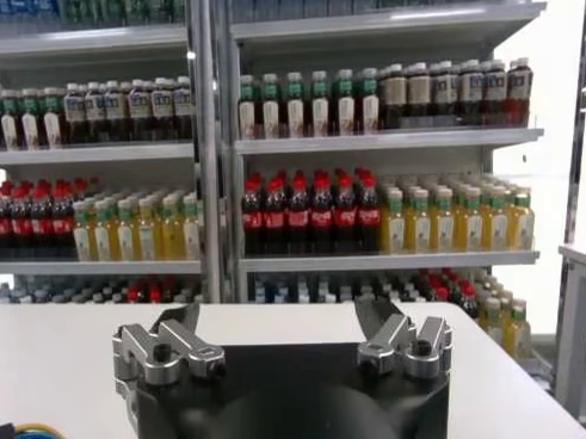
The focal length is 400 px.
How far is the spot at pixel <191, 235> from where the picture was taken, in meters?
Somewhere near 1.207 m.
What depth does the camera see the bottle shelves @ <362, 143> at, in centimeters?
The depth is 115.8 cm.
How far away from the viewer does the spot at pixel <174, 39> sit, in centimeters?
Close to 115.1 cm.
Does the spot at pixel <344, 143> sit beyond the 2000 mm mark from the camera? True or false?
false
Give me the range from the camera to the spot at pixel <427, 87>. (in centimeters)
It's 115.5 cm away.
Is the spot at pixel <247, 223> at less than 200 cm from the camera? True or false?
true
